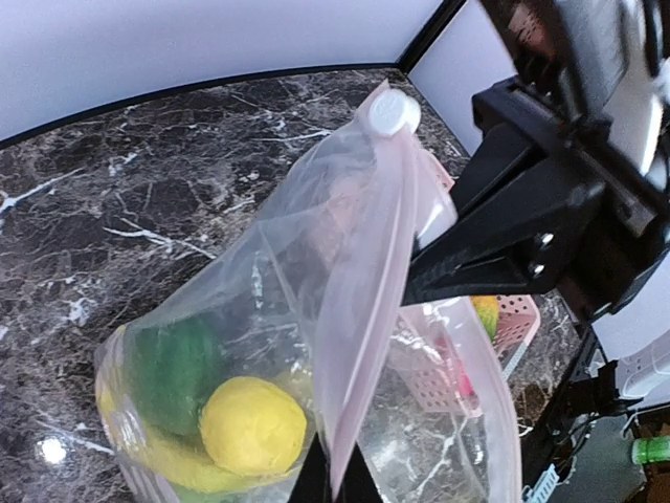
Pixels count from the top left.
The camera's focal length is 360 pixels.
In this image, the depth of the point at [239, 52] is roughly 486 millimetres.
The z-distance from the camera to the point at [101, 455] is 250 millimetres.
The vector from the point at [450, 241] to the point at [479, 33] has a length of 720 millimetres.
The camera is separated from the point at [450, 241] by 120 millimetres.
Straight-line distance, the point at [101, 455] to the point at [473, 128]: 825 millimetres.
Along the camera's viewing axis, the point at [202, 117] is 446 millimetres out.
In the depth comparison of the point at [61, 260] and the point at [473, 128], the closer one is the point at [61, 260].
